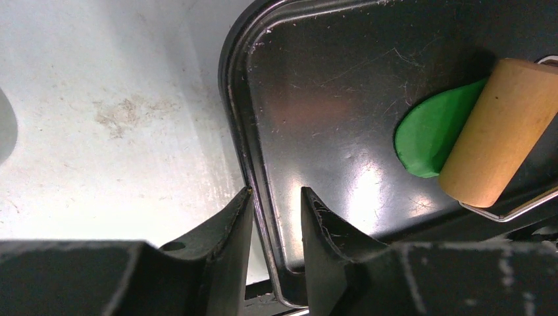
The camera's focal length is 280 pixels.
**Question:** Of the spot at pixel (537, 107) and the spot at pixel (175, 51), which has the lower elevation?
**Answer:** spot at pixel (175, 51)

